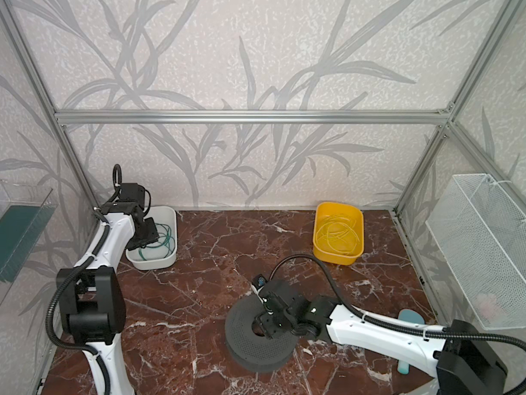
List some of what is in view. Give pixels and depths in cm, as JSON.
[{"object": "yellow plastic bin", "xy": [338, 235], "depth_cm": 113.4}, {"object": "yellow cable coil", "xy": [340, 233], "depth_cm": 113.5}]
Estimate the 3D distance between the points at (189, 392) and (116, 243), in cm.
44.9
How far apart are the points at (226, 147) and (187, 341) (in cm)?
63.6
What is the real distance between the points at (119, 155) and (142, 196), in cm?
36.2
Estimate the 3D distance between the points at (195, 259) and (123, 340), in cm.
34.1
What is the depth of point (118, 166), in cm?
83.6
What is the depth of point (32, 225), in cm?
68.9
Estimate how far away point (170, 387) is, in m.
0.826
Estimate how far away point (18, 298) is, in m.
0.838
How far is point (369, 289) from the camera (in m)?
1.017
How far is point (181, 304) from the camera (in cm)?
98.5
